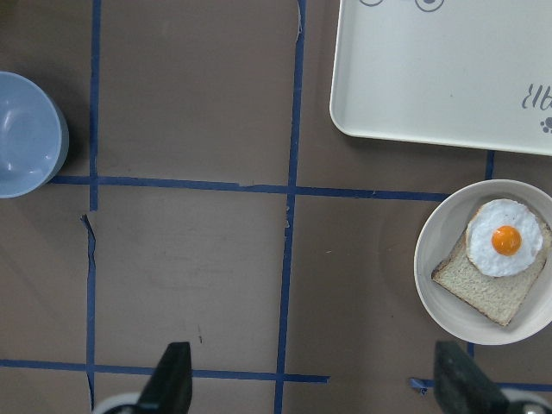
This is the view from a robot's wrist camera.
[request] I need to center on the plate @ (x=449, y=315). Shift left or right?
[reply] right
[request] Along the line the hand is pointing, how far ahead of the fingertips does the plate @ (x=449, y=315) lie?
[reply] 12.6 in
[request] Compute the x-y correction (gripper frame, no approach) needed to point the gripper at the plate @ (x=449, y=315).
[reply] right: 7.7 in, down: 4.3 in
